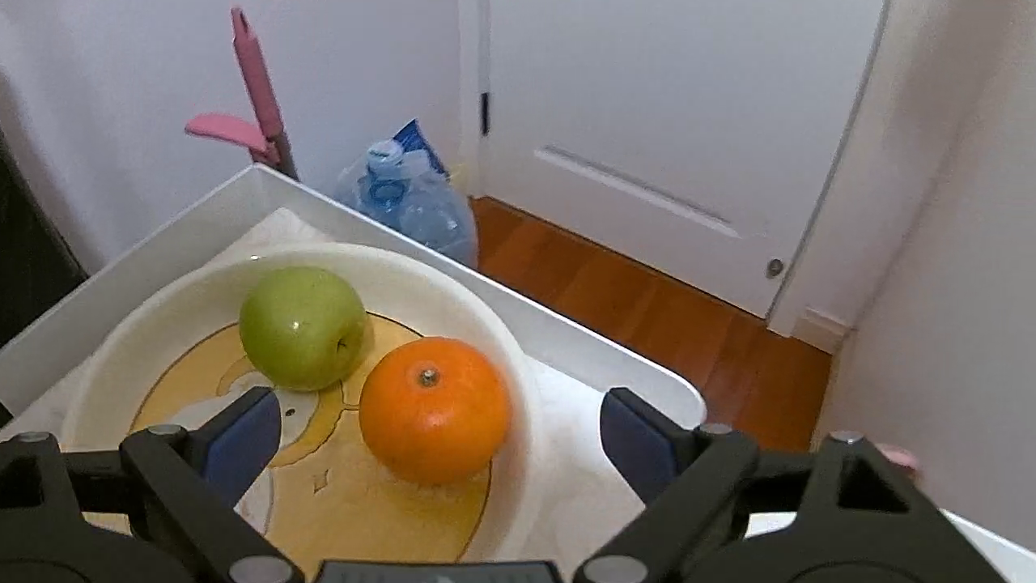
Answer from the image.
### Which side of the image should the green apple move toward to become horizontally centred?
right

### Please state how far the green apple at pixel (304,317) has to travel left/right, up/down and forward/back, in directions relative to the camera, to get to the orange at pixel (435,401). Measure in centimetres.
5.2 right, 2.8 down and 2.5 back

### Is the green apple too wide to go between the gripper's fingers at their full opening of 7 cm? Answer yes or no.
No.

